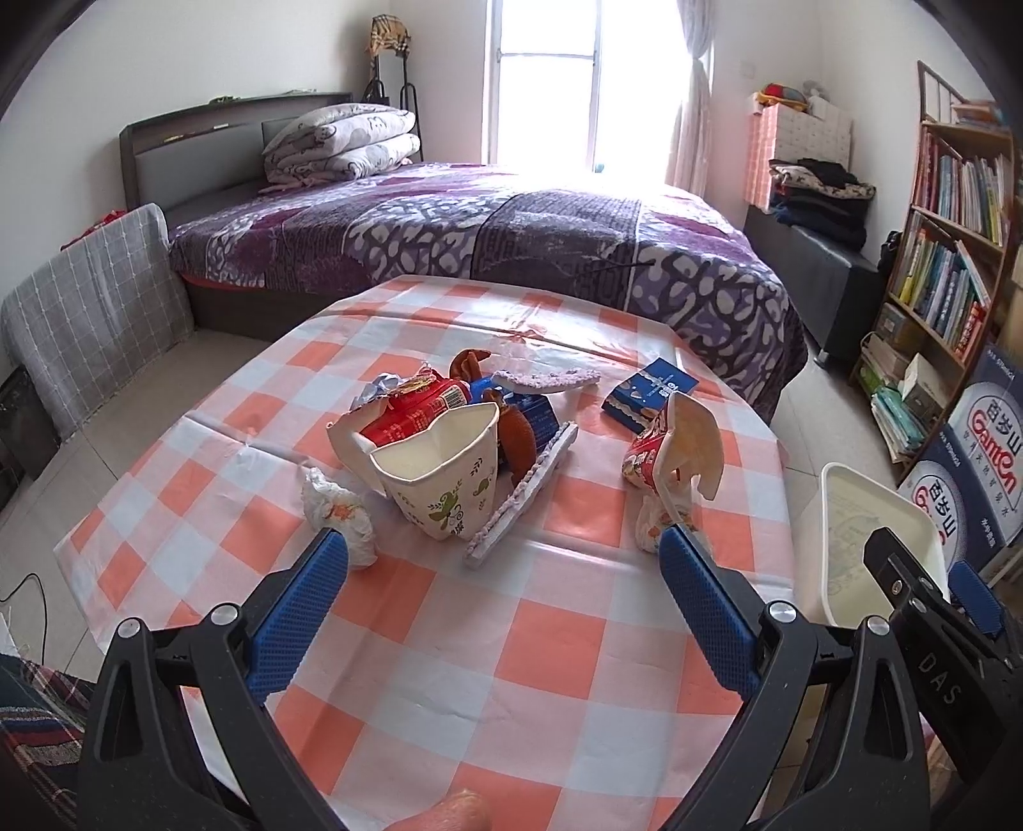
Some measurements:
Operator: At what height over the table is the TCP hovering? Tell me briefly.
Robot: I'd estimate 0.121 m.
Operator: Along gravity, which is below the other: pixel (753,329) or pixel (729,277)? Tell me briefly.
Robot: Pixel (753,329) is lower.
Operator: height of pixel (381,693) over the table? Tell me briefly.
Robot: It's 0.000 m up.
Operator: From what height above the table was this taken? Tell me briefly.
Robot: It's 0.235 m up.
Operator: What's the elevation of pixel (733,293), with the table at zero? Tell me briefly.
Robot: Its height is 0.048 m.
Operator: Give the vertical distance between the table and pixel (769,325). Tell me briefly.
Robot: Its height is 0.024 m.
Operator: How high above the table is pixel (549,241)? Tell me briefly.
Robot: Its height is 0.058 m.
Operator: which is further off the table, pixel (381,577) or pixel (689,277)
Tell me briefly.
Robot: Pixel (689,277) is higher.
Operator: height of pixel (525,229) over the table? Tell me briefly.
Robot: It's 0.069 m up.
